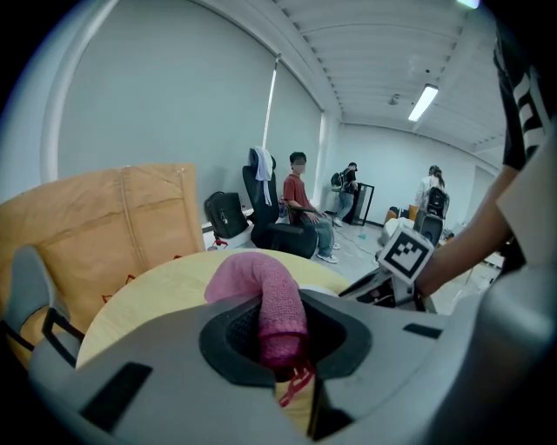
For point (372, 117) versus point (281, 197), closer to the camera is point (281, 197).
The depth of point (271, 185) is 121cm.
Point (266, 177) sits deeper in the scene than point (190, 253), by 31cm.
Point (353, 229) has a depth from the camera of 258cm.
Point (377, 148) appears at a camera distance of 254cm.
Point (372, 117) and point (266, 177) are 355cm apart.
